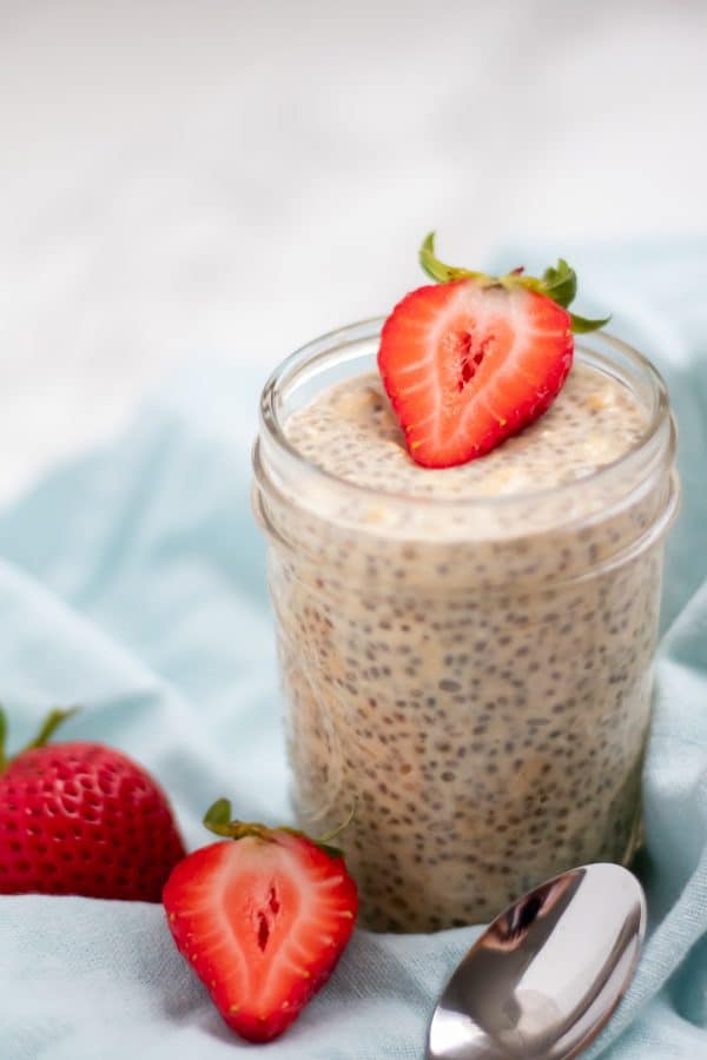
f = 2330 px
Operator: Measure the straight-line distance from the strawberry seen at (259, 919) to the jar rim seen at (454, 504). Report lengths in centimeters.
Robot: Best guess: 8.0 centimetres.
Operator: What's the depth of the clear glass jar seen at (466, 655) in this frame? Report lengths in centimeters.
Robot: Somewhere near 38.6 centimetres.
Operator: how far is the clear glass jar seen at (466, 655) from the spot at pixel (484, 779) in real life
Report lengths in centimeters.
Robot: I get 2.7 centimetres.
